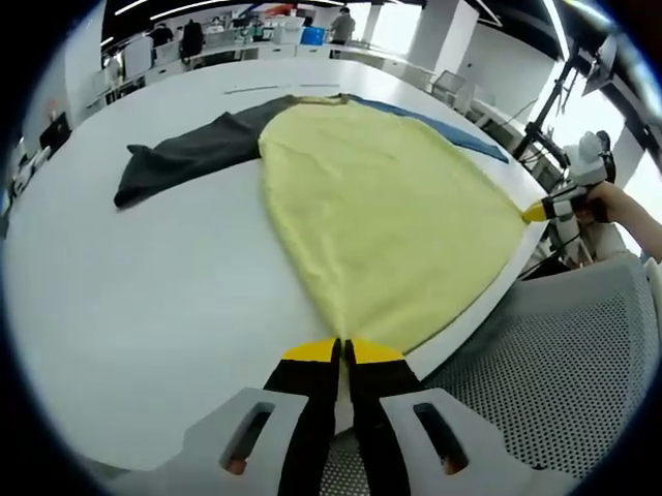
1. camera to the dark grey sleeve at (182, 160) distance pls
18.6 cm
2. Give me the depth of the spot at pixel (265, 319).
13.4 cm
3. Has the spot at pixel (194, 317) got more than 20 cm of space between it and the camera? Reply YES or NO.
NO
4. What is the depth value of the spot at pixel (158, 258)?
14.1 cm
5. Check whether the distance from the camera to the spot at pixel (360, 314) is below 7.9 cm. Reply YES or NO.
NO
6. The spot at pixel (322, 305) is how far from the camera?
14.4 cm
